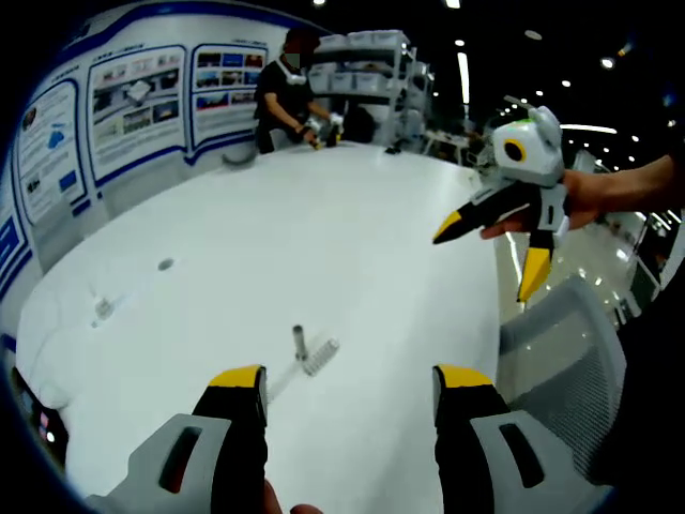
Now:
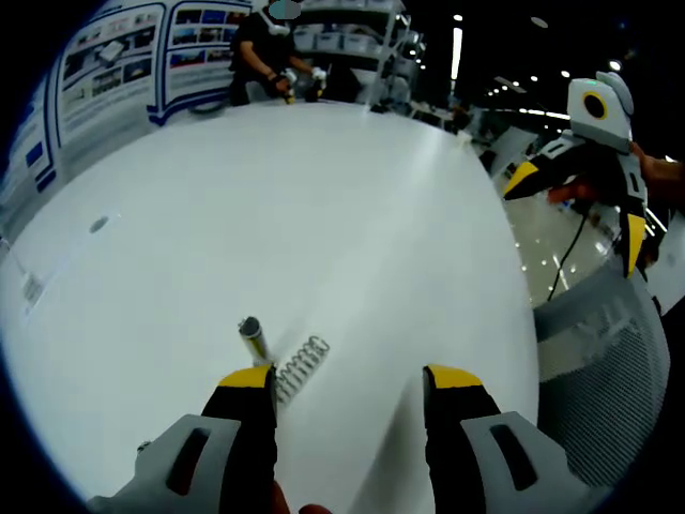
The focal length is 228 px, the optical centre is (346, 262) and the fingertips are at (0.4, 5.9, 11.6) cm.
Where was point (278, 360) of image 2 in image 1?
[309, 352]
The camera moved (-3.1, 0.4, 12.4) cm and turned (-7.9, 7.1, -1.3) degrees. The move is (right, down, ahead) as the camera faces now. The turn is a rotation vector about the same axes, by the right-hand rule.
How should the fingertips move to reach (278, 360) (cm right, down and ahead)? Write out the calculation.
In image 1: (309, 352)
Lens distortion: small
With the camera's turn undone = (309, 352) rotated by (7.9, -7.1, 1.3) degrees = (280, 318)
Parallax in y = 318 - 360 = -42 px
Pixels from centre = 318 - 262 = 56 px
Depth = (focal length * move down - pixels from centre * move ahead) / parallax = (228 * 0.4 - 56 * 12.4) / (-42) = (91.2 - 694.4) / (-42) = -603.2 / (-42) = 14.4 cm
Right of the camera: about -4.7 cm
Down from the camera: about 6.9 cm
Offset = (right, down, depth) - fingertips = (-4.7, 6.9, 14.4) - (0.4, 5.9, 11.6) = (-5.1, 1.0, 2.8) cm
Between the fingers? no
